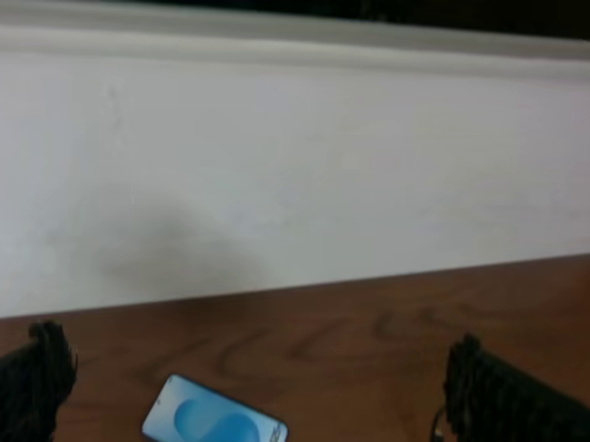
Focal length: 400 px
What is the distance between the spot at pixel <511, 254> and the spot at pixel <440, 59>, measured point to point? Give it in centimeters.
50.0 centimeters.

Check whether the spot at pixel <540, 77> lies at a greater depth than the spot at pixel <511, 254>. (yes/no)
No.

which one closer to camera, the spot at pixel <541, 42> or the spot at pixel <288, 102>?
The spot at pixel <288, 102>.

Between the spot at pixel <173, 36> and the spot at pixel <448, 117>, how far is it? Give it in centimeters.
31.5 centimeters.

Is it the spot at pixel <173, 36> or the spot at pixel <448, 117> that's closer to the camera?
The spot at pixel <173, 36>.

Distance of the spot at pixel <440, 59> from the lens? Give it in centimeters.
40.5 centimeters.

